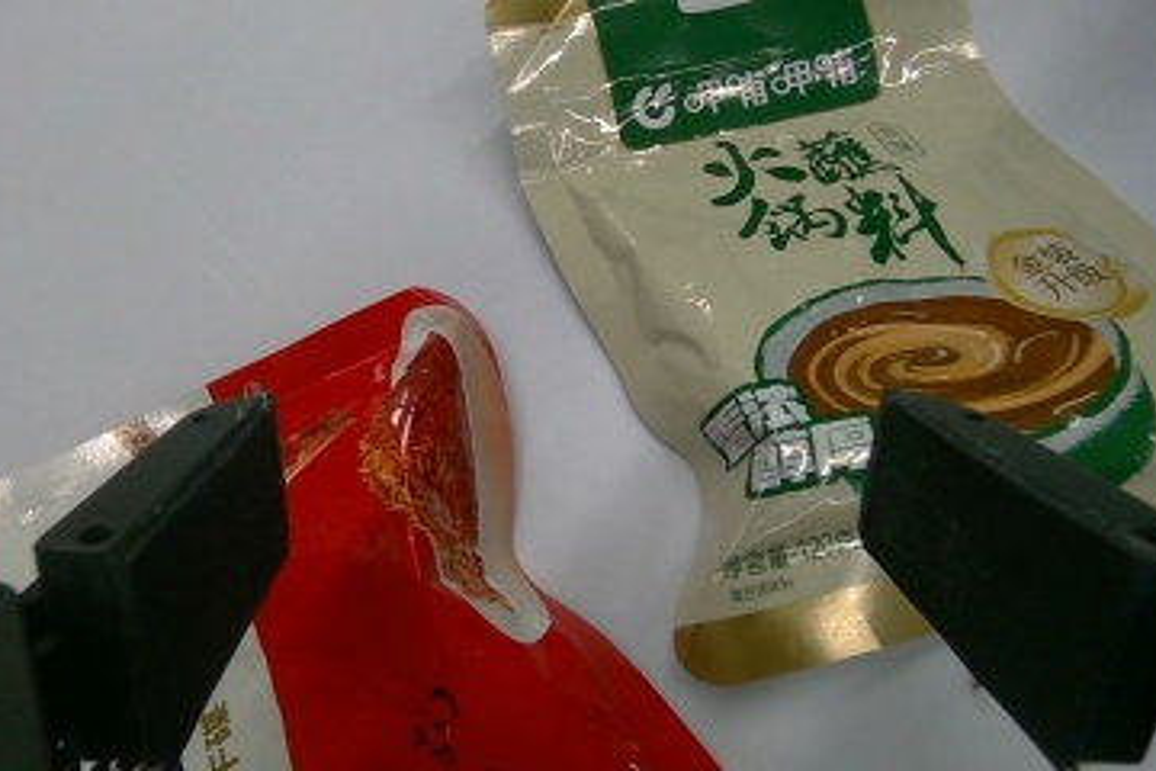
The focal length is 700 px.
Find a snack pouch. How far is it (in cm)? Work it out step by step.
Position in the image: (830, 239)
Endpoints: (607, 350), (1101, 185)
Span in the image = √((1101 − 607)² + (350 − 185)²) = 521 px
Physical span ≈ 12.2 cm
Distance from the camera = focal length × physical span / span in the image = 700 × 12.2 / 521 = 16.4 cm
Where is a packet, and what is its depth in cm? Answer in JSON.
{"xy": [415, 666], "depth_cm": 10.7}
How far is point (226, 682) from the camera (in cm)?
12.0
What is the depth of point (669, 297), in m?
0.147
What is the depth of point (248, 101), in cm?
22.7
